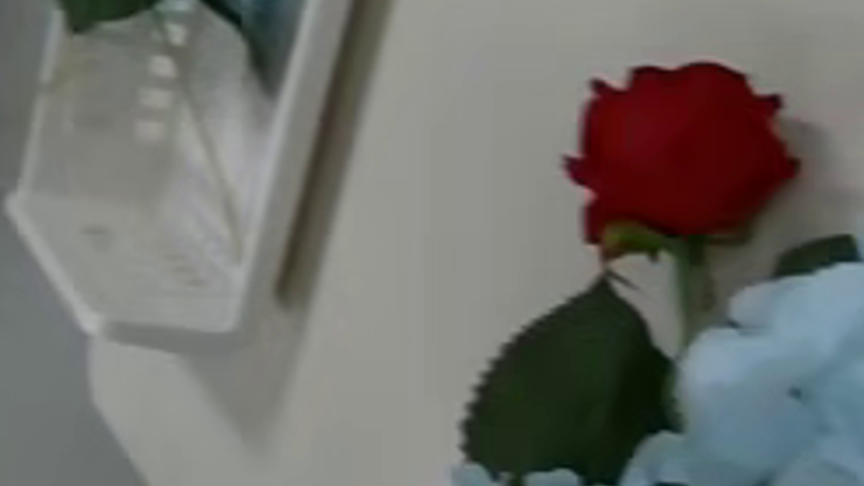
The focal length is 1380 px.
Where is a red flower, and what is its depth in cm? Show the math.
Location: (704, 148)
Opposite edges: (571, 158), (780, 145)
Apparent size = sqrt((780 - 571)^2 + (158 - 145)^2) = 209 px
Actual size: about 7.6 cm
Distance = focal length * actual size / apparent size = 1380 * 7.6 / 209 = 50.2 cm
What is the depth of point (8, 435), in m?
2.696
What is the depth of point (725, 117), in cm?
48.7
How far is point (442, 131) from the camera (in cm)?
74.0
